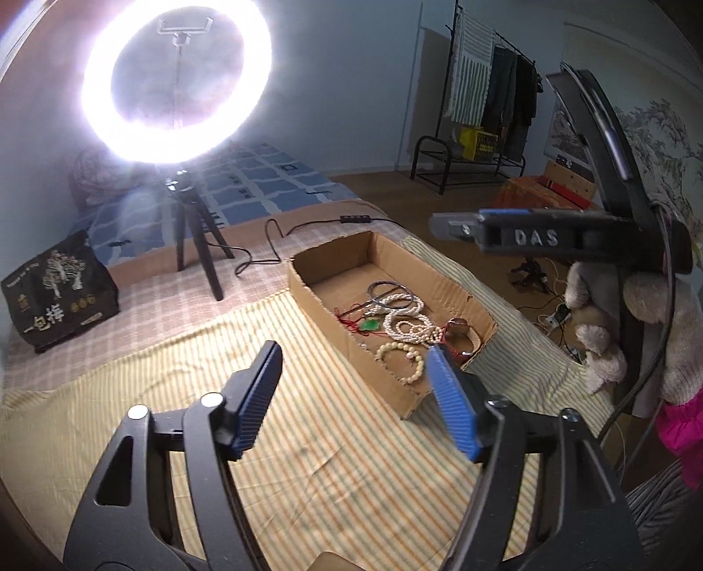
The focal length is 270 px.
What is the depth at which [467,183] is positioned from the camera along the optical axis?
2.091 meters

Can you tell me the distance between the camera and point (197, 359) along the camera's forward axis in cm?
28.9

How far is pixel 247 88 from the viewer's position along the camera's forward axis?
0.278m

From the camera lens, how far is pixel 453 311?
366 millimetres

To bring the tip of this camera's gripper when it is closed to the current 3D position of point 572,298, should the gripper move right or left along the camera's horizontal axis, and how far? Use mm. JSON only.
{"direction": "right", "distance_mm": 134}

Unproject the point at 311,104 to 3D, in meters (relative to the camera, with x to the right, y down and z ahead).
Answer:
(-0.260, -1.089, 1.440)

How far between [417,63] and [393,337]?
2.163 meters

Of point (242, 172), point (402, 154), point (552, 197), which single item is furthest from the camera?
point (402, 154)

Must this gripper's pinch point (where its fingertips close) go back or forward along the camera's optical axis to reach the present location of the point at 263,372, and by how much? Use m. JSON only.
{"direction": "back", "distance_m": 0.039}

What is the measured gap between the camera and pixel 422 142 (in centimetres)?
188.4

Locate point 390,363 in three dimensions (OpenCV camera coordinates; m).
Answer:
(0.046, 0.102, 0.311)

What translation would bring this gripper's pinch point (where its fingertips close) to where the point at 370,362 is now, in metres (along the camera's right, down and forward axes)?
(0.018, 0.049, 0.129)

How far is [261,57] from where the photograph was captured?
0.257 m

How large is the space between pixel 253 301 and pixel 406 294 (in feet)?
0.764

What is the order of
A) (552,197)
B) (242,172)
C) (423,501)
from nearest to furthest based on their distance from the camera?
(423,501), (242,172), (552,197)

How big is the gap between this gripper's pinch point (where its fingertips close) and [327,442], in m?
0.169

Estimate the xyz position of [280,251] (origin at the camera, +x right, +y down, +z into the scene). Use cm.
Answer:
(-13.3, -4.9, 48.8)

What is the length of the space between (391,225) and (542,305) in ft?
2.611

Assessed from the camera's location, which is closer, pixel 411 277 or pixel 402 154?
pixel 411 277

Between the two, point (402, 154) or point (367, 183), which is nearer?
point (367, 183)

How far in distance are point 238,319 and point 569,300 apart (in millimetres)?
363

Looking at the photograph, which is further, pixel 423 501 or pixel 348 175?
pixel 348 175

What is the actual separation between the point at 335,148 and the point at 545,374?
5.962 feet

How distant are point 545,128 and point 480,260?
8.155 feet

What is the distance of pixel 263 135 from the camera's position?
1.404 meters

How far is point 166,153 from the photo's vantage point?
26.5 cm

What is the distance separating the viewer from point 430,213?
1.515 metres
